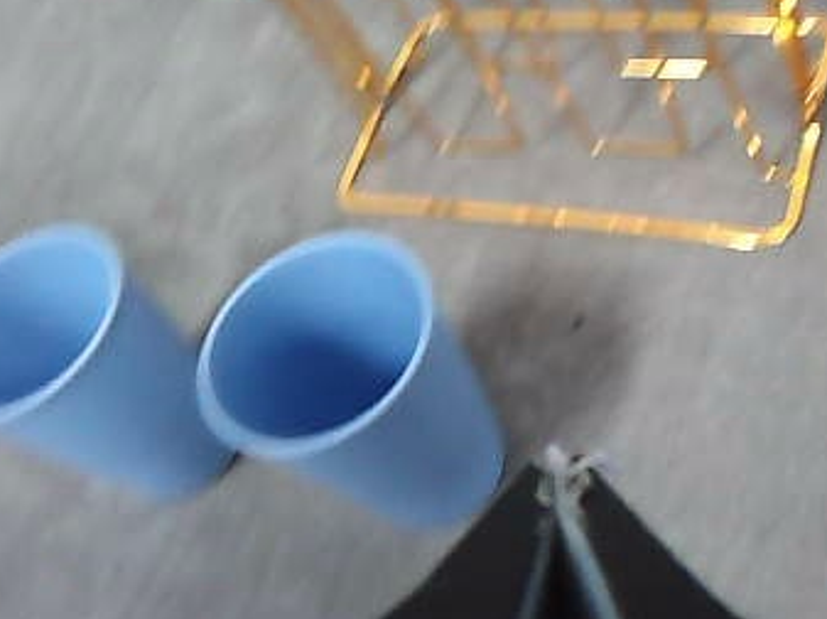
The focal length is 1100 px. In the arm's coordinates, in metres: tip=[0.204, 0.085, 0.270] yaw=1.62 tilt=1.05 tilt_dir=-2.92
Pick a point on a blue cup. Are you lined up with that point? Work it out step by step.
Blue cup: pixel (334, 374)
Where the gripper would land if it went straight down: below the image
Error right in the image ~ -0.153 m
Error up in the image ~ 0.167 m
Image right, in the arm's axes = (cos(yaw), sin(yaw)) = (cos(1.62), sin(1.62)) = (-0.049, 0.999)
Image up, in the arm's axes = (-sin(yaw), cos(yaw)) = (-0.999, -0.049)
Move = error right * image right + error up * image up = -0.153 * (-0.049, 0.999) + 0.167 * (-0.999, -0.049) = (-0.159, -0.161) m
Target = tip + move = (0.204, 0.085) + (-0.159, -0.161) = (0.045, -0.076) m
Length of the move = sqrt((-0.159)**2 + (-0.161)**2) = 0.226 m
Lined up (within 0.02 m)? 0.226 >= 0.02, so no
